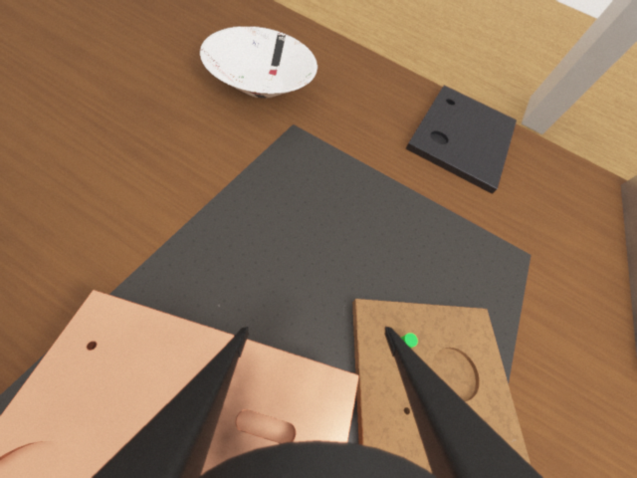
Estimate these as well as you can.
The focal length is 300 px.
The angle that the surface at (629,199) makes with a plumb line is 0 degrees.
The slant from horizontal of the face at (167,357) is 0 degrees.
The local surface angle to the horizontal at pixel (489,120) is 0 degrees.
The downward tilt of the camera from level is 58 degrees.
